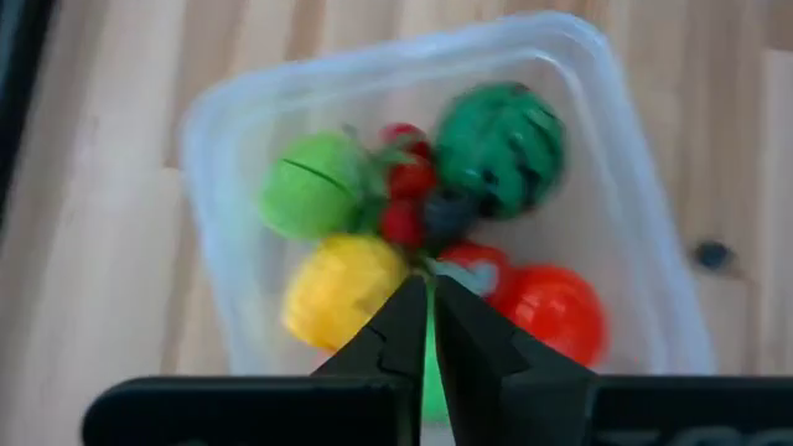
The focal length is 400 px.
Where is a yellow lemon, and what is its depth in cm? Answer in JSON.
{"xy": [337, 285], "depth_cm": 16.4}
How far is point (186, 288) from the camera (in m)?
0.20
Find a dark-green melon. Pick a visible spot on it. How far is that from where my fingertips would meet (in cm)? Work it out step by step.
Where the fingertips would meet: pixel (436, 296), depth ≈ 11.0 cm
Dark-green melon: pixel (501, 134), depth ≈ 17.6 cm
Ahead = object depth − fingertip depth = 17.6 − 11.0 = 6.6 cm
Right of the fingertips ≈ 3.4 cm
Down from the fingertips ≈ -6.0 cm
Straight-line distance = √(ahead² + right² + down²) = √(6.6² + 3.4² + (-6.0)²) = 9.5 cm
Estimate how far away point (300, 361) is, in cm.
20.3
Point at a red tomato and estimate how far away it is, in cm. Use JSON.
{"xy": [559, 309], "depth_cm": 16.5}
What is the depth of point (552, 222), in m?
0.22
